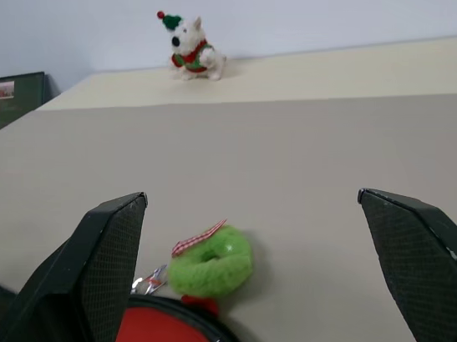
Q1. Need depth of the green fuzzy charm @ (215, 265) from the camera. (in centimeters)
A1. 23.3 cm or so.

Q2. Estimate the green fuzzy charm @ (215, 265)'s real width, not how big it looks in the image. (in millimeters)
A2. Probably around 65 mm.

